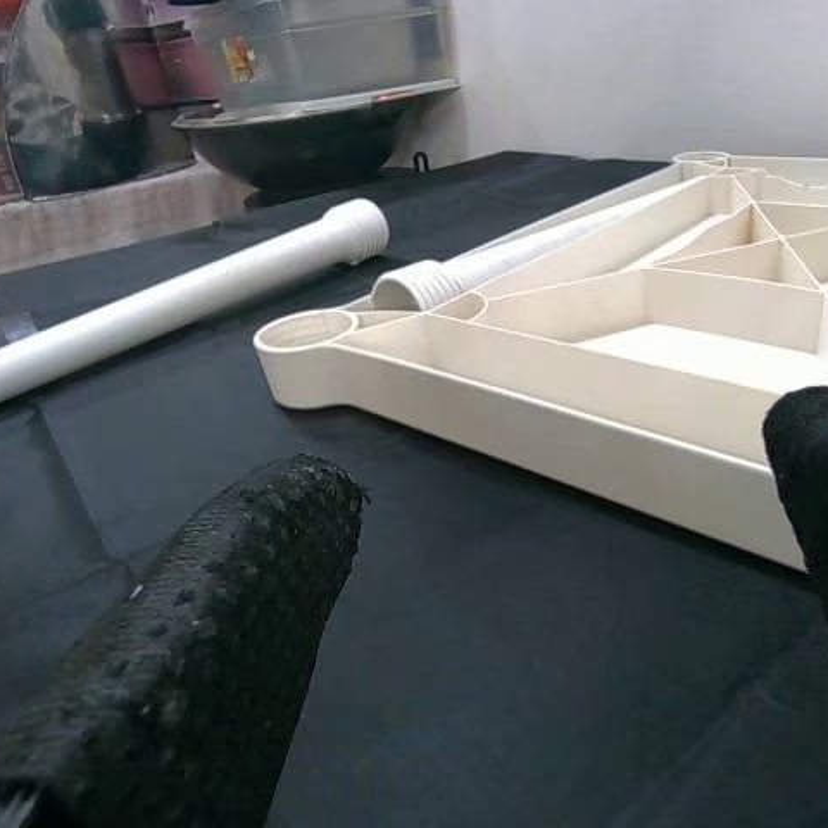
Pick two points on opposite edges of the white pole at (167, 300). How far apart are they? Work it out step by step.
Physical span ≈ 3.1 cm
Opposite edges: (161, 283), (178, 326)
Span in the image = √((178 − 161)² + (326 − 283)²) = 46 px
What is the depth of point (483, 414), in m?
0.304
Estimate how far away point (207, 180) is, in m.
1.163
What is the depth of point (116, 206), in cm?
108.8
